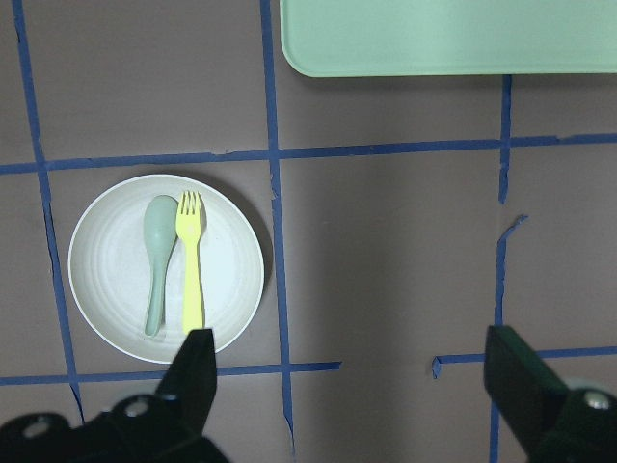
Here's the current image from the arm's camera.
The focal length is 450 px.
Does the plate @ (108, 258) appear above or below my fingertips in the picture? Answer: In the picture, the plate @ (108, 258) is above the fingertips.
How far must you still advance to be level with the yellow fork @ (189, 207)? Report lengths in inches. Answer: 12.1in.
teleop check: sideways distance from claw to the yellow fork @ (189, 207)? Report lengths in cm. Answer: Something like 14.9cm to the left.
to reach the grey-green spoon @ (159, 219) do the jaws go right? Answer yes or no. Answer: No.
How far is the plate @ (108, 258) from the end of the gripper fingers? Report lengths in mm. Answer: About 398mm straight-line.
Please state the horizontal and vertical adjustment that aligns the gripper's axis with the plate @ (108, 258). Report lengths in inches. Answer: Go 9.5in to the left and 2.3in down.
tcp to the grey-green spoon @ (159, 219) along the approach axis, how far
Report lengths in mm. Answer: About 306mm.
